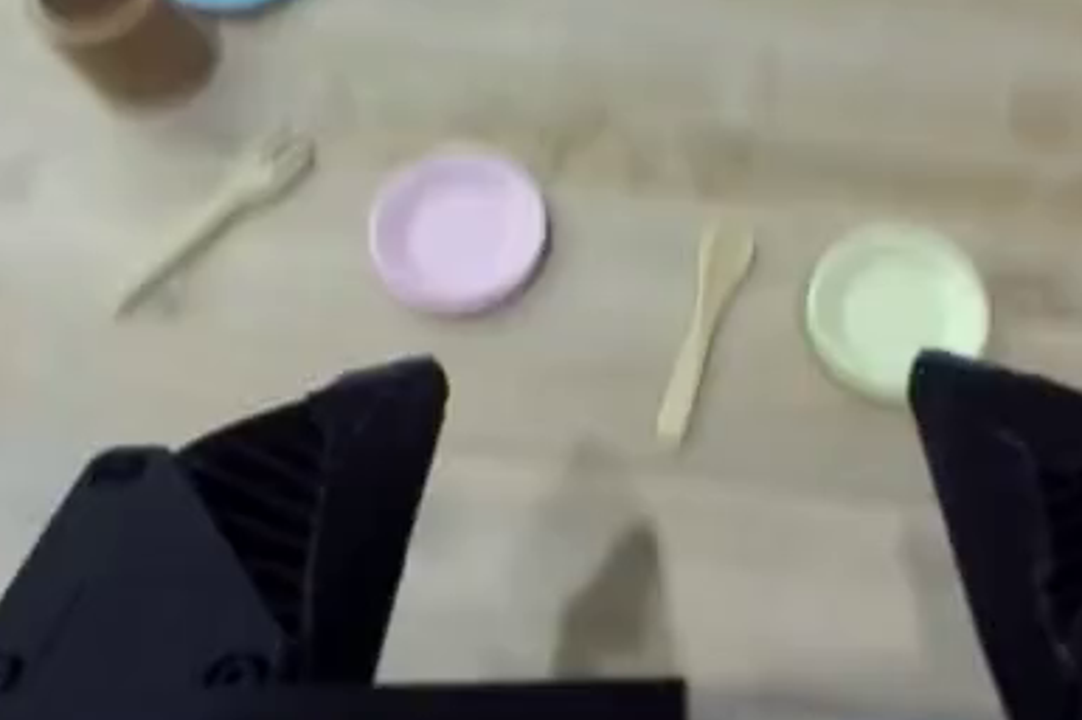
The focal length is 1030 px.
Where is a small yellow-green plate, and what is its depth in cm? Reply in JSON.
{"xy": [897, 310], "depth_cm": 45.3}
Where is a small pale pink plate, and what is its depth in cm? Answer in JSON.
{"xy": [456, 232], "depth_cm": 46.5}
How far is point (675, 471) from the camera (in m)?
0.43
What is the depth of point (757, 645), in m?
0.41
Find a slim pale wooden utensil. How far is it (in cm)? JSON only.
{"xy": [706, 333], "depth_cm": 45.2}
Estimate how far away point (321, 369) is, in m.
0.45
